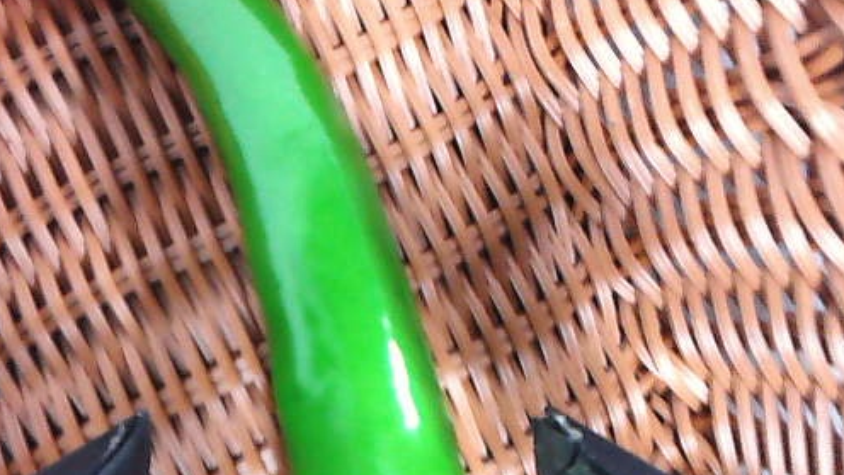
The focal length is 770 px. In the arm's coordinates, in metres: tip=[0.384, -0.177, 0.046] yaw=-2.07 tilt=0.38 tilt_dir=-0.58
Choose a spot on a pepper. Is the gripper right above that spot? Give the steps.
Pepper: at (334, 380)
Going straight down, the gripper lands at: (345, 436)
Offset right in the picture ~ -0.001 m
Offset up in the picture ~ 0.011 m
Picture right, in the arm's axes = (cos(yaw), sin(yaw)) = (cos(-2.07), sin(-2.07)) = (-0.479, -0.878)
Picture up, in the arm's axes = (-sin(yaw), cos(yaw)) = (0.878, -0.479)
Move = offset right * picture right + offset up * picture up = -0.001 * (-0.479, -0.878) + 0.011 * (0.878, -0.479) = (0.010, -0.004) m
New position = tip + move = (0.384, -0.177) + (0.010, -0.004) = (0.394, -0.181) m
Distance to move = sqrt(0.010**2 + (-0.004)**2) = 0.011 m
Lined up (within 0.02 m)? 0.011 < 0.02, so yes
